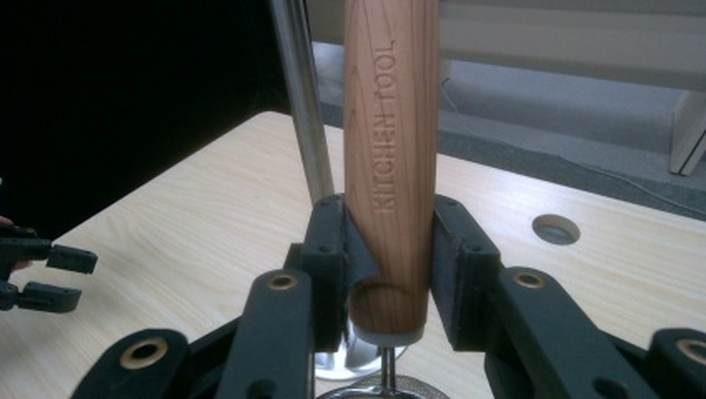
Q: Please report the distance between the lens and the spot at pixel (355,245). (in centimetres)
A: About 9.2 cm
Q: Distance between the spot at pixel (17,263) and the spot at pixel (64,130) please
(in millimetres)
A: About 870 mm
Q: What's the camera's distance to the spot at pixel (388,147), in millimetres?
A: About 89 mm
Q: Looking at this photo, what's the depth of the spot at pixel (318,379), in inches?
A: About 12.1 in
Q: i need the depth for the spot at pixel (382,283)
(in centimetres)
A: About 9.5 cm
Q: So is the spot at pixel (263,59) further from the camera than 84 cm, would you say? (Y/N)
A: Y
